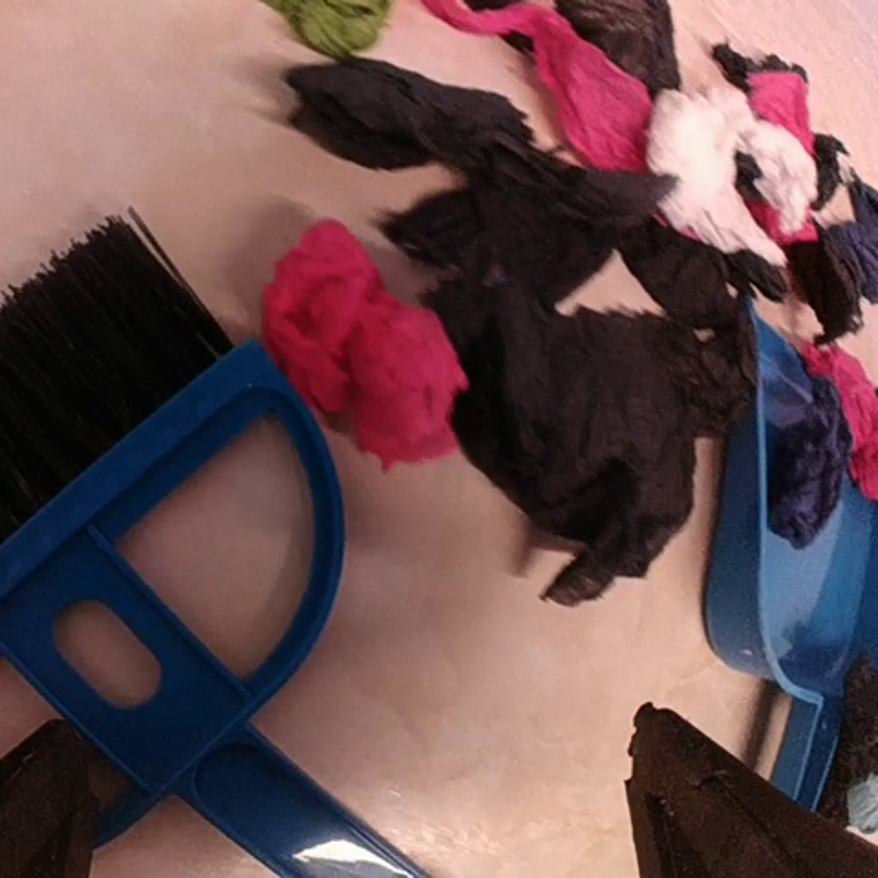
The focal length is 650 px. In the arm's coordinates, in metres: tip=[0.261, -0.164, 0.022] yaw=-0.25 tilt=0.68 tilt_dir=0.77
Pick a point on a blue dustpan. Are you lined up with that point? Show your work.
Blue dustpan: pixel (794, 613)
Going straight down, the gripper lands at: (316, 725)
Gap right in the picture ~ 0.159 m
Gap up in the picture ~ 0.000 m
Picture right, in the arm's axes = (cos(yaw), sin(yaw)) = (cos(-0.25), sin(-0.25)) = (0.969, -0.247)
Picture up, in the arm's axes = (-sin(yaw), cos(yaw)) = (0.247, 0.969)
Move = gap right * picture right + gap up * picture up = 0.159 * (0.969, -0.247) + 0.000 * (0.247, 0.969) = (0.154, -0.039) m
Goal = tip + move = (0.261, -0.164) + (0.154, -0.039) = (0.415, -0.203) m
Distance to move = sqrt(0.154**2 + (-0.039)**2) = 0.159 m
Lined up (within 0.02 m)? 0.159 >= 0.02, so no
